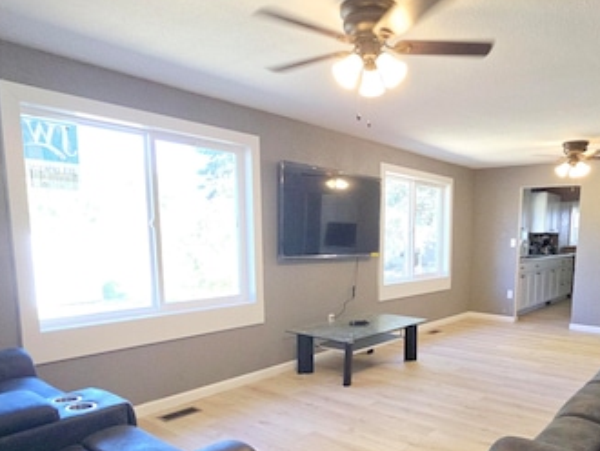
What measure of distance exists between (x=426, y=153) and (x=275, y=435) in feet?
13.5

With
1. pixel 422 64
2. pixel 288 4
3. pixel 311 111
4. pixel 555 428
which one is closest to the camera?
pixel 555 428

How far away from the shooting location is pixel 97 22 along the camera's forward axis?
2665 mm

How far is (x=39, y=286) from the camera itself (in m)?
3.06

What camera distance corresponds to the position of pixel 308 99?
377 centimetres

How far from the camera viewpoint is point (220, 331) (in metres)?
3.82

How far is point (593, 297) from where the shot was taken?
5.55 meters

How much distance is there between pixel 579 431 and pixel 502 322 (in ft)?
16.5

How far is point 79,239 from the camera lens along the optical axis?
3.27 m

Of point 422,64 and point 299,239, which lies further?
point 299,239

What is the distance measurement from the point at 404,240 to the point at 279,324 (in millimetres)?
2301

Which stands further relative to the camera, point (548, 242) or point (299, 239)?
point (548, 242)

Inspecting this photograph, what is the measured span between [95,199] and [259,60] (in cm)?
142

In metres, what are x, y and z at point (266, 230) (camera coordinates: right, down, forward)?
(-0.25, 0.08, 4.16)

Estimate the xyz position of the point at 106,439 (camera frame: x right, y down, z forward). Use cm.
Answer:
(-75, 85, 183)

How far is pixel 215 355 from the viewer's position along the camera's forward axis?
3771 mm

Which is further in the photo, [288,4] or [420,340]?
[420,340]

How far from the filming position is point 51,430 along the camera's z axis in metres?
1.80

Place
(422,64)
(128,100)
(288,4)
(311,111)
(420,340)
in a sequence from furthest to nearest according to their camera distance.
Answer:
(420,340)
(311,111)
(128,100)
(422,64)
(288,4)

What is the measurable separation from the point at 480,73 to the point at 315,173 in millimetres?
1847

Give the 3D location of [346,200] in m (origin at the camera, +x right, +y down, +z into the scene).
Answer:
(0.51, -0.21, 4.72)

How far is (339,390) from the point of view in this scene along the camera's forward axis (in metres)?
3.65

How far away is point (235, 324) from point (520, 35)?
288cm
